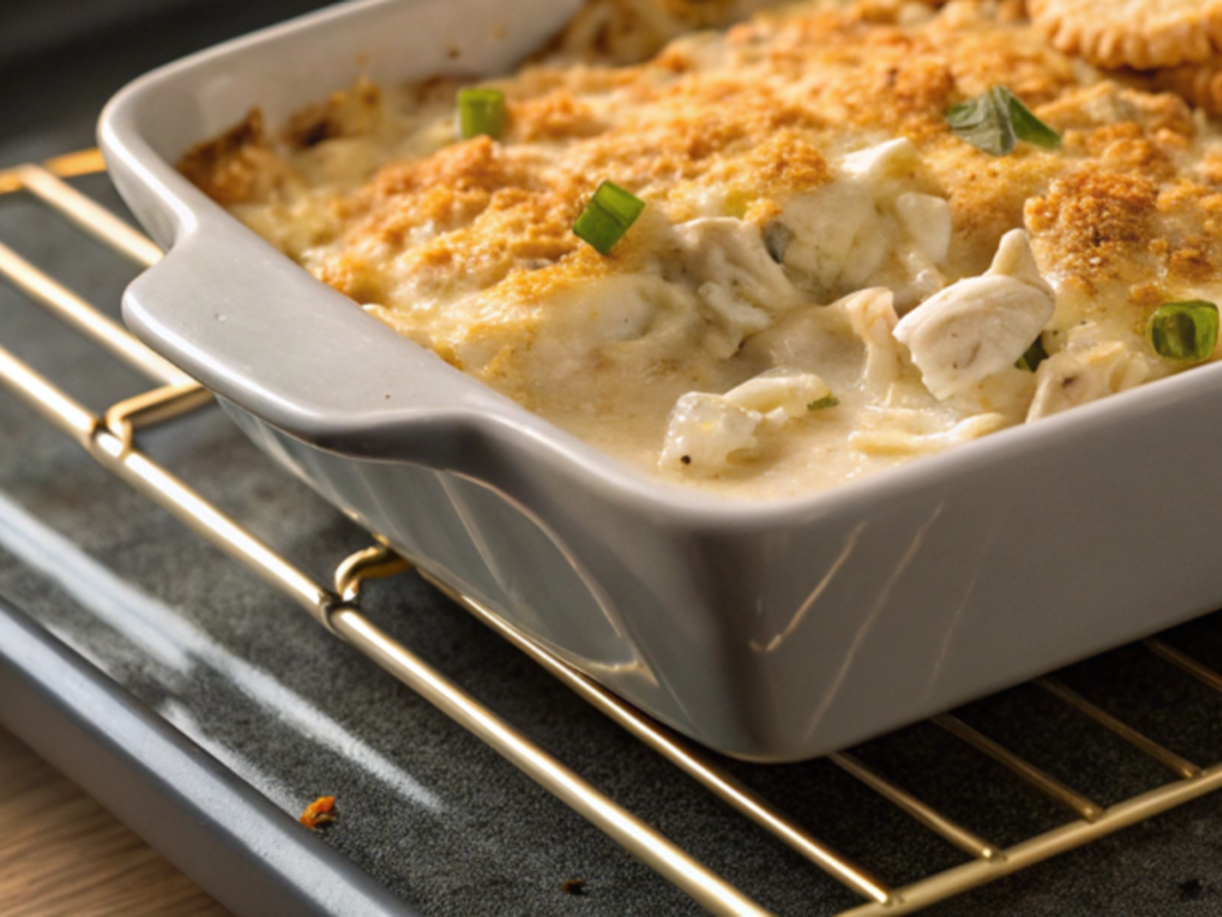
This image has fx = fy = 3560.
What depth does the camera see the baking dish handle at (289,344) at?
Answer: 57.8 centimetres.
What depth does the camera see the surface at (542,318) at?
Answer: 60.3 centimetres.
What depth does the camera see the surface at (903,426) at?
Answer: 58.7 centimetres.
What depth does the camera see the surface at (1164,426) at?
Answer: 55.9 centimetres.
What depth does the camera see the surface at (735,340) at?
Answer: 60.9 centimetres.
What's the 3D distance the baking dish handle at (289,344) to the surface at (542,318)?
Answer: 4.6 centimetres.
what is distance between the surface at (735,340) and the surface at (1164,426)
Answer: 8.8 centimetres.
